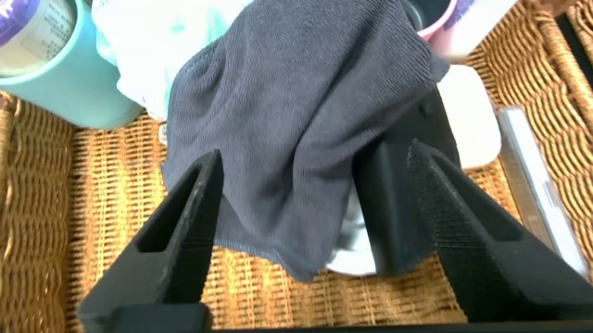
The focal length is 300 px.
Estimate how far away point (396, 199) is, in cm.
16.4
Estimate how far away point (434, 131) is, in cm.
17.6
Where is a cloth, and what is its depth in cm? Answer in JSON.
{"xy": [296, 120], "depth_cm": 16.1}
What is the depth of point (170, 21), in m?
0.178
